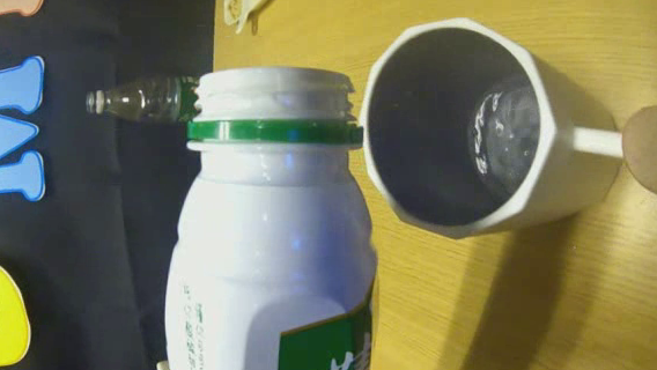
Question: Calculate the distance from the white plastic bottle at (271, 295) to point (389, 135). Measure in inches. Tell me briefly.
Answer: Roughly 4.2 inches in a straight line.

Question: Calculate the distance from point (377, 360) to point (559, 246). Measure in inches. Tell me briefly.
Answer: Roughly 8.4 inches in a straight line.

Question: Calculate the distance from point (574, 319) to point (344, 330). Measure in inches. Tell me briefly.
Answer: Roughly 7.1 inches in a straight line.

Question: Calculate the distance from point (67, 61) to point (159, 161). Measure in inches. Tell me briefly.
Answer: Roughly 13.2 inches in a straight line.

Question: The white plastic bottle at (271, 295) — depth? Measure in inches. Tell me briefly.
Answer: Looks like 2.8 inches.

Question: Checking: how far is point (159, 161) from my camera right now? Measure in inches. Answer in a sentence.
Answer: I'd say 27.8 inches.

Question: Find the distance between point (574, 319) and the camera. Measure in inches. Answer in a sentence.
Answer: Point (574, 319) sits about 6.9 inches away.

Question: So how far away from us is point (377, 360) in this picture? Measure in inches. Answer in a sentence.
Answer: It's roughly 12.4 inches from the lens.

